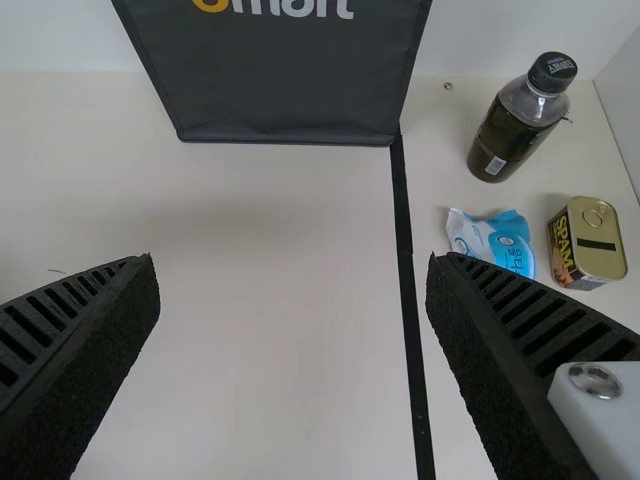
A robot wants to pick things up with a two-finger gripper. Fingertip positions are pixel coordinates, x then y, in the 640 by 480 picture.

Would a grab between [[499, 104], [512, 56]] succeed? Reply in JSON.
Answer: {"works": false, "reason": "misses"}

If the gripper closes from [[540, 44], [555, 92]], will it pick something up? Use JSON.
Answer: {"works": false, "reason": "finger_hits_object"}

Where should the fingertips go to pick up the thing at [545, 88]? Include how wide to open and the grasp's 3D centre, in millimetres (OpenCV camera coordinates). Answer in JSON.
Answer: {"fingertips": [[499, 74], [578, 82]], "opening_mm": 82, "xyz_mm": [228, -168, 405]}

